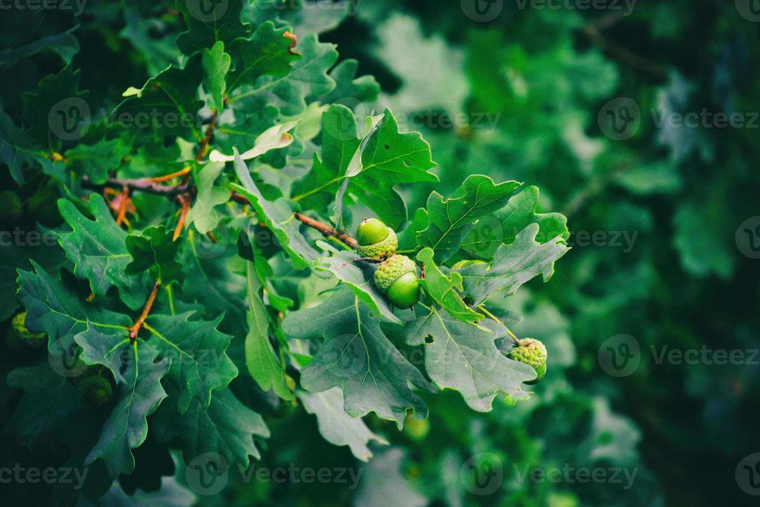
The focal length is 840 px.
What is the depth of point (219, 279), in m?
0.426
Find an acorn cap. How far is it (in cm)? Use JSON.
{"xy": [393, 270], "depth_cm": 35.0}
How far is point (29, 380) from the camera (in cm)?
37.5
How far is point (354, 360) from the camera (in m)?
0.359
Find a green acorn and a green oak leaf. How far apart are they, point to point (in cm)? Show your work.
Green acorn: pixel (398, 280), depth ≈ 34.4 cm
Green oak leaf: pixel (357, 359), depth ≈ 35.9 cm
Gap across the image ≈ 3.8 cm
Depth gap = 35.9 - 34.4 = 1.5 cm
Total distance = √(gap across the image² + depth gap²) = √(3.8² + 1.5²) = 4.1 cm
